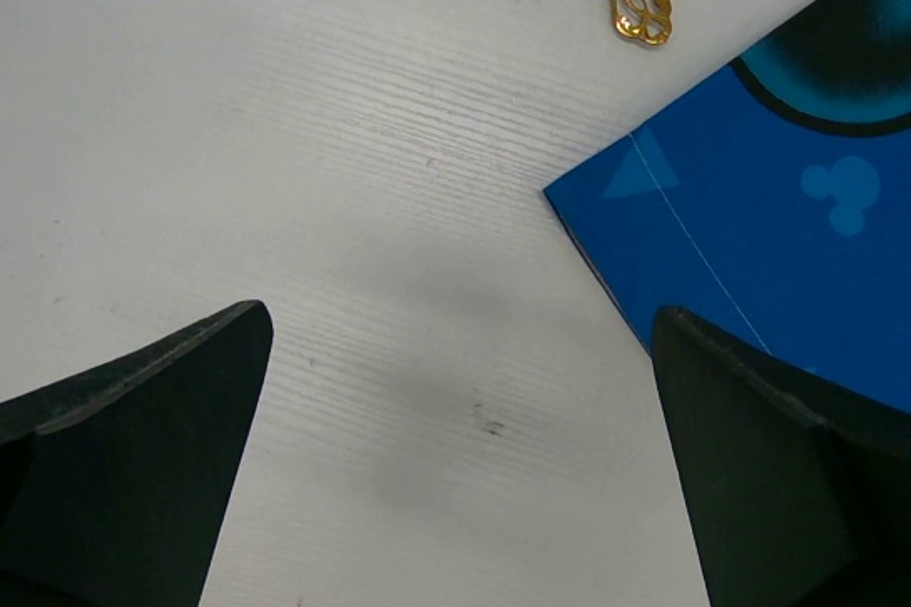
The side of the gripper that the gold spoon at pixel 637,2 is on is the right.
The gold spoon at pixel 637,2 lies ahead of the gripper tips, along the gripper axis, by seven inches.
